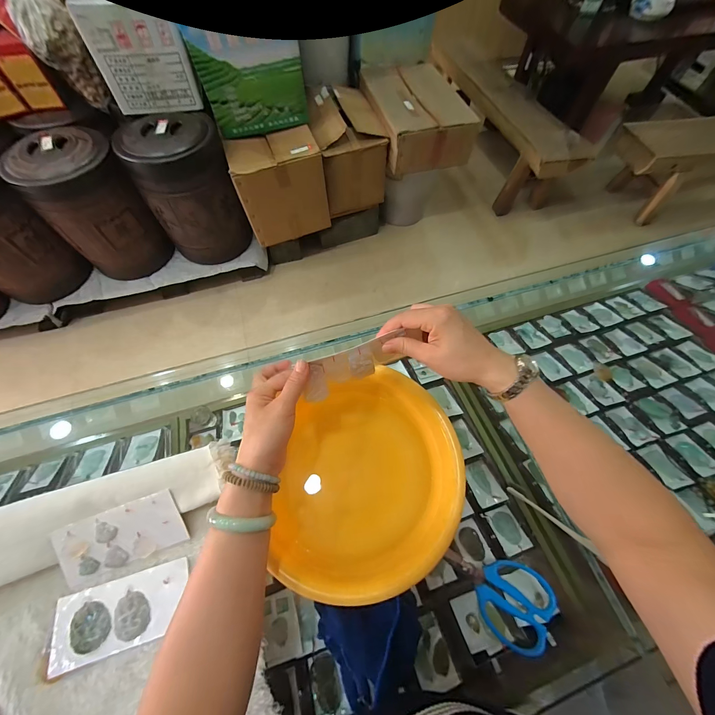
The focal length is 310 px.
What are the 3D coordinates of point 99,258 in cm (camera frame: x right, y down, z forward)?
(-120.3, -46.2, 142.7)

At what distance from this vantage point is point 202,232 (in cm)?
141.1

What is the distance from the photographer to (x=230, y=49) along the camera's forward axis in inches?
42.99

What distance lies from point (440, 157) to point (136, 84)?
4.166 feet

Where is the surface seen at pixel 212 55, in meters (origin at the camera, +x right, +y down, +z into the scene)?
(-0.517, -1.077, 1.093)

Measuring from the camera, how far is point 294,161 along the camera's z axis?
49.66 inches

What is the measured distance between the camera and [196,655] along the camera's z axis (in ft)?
0.806

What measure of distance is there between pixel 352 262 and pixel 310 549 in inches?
63.54

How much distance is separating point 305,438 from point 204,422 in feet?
0.816

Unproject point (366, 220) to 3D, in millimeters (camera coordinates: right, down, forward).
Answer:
(52, -793, 1769)

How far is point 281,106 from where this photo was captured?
4.223 feet

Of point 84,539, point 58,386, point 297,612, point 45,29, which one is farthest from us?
point 58,386

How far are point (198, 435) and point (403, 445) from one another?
0.408 m

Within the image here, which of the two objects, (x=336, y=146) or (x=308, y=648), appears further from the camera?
(x=336, y=146)

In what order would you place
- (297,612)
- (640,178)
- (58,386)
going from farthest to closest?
(640,178), (58,386), (297,612)

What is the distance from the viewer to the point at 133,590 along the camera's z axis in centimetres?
39.6

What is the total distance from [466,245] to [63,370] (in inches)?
87.36

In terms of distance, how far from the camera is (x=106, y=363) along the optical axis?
1.539 metres

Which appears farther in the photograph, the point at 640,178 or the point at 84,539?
the point at 640,178

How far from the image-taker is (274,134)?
1.364m

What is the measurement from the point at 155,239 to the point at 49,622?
1.523 meters

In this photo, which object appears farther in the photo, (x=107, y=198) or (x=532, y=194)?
(x=532, y=194)

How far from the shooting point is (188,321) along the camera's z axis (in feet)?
5.370
